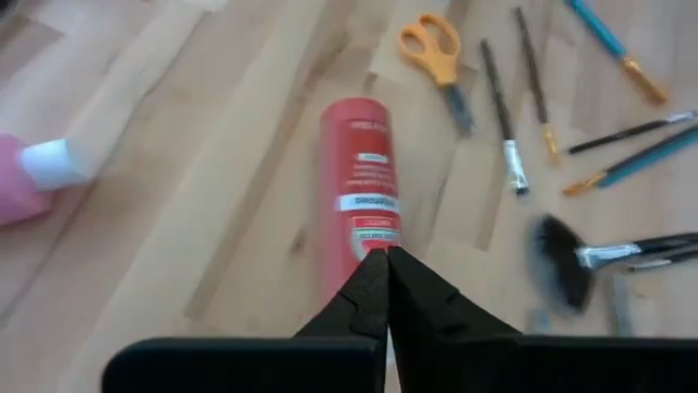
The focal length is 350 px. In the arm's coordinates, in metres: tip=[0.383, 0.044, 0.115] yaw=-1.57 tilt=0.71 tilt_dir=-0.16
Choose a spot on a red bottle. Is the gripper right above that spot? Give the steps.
Red bottle: pixel (360, 203)
Where the gripper would land: (340, 296)
Gap right in the image ≈ 0.005 m
Gap up in the image ≈ 0.047 m
Image right, in the arm's axes = (cos(yaw), sin(yaw)) = (cos(-1.57), sin(-1.57)) = (0.001, -1.000)
Image up, in the arm's axes = (-sin(yaw), cos(yaw)) = (1.000, 0.001)
Move = gap right × image right + gap up × image up = 0.005 × (0.001, -1.000) + 0.047 × (1.000, 0.001) = (0.047, -0.005) m
New position = tip + move = (0.383, 0.044) + (0.047, -0.005) = (0.430, 0.039) m
Distance to move = √(0.047² + (-0.005)²) = 0.047 m
Lined up (within 0.02 m)? 0.047 ≥ 0.02, so no
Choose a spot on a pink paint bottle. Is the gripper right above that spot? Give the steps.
Pink paint bottle: pixel (39, 168)
Where the gripper would land: (340, 296)
Gap right in the image ≈ -0.175 m
Gap up in the image ≈ 0.064 m
Image right, in the arm's axes = (cos(yaw), sin(yaw)) = (cos(-1.57), sin(-1.57)) = (0.001, -1.000)
Image up, in the arm's axes = (-sin(yaw), cos(yaw)) = (1.000, 0.001)
Move = gap right × image right + gap up × image up = -0.175 × (0.001, -1.000) + 0.064 × (1.000, 0.001) = (0.064, 0.175) m
New position = tip + move = (0.383, 0.044) + (0.064, 0.175) = (0.447, 0.219) m
Distance to move = √(0.064² + 0.175²) = 0.186 m
Lined up (within 0.02 m)? 0.186 ≥ 0.02, so no
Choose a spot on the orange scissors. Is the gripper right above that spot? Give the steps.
Orange scissors: pixel (434, 59)
Where the gripper would land: (340, 296)
Gap right in the image ≈ 0.075 m
Gap up in the image ≈ 0.193 m
Image right, in the arm's axes = (cos(yaw), sin(yaw)) = (cos(-1.57), sin(-1.57)) = (0.001, -1.000)
Image up, in the arm's axes = (-sin(yaw), cos(yaw)) = (1.000, 0.001)
Move = gap right × image right + gap up × image up = 0.075 × (0.001, -1.000) + 0.193 × (1.000, 0.001) = (0.193, -0.075) m
New position = tip + move = (0.383, 0.044) + (0.193, -0.075) = (0.576, -0.031) m
Distance to move = √(0.193² + (-0.075)²) = 0.207 m
Lined up (within 0.02 m)? 0.207 ≥ 0.02, so no
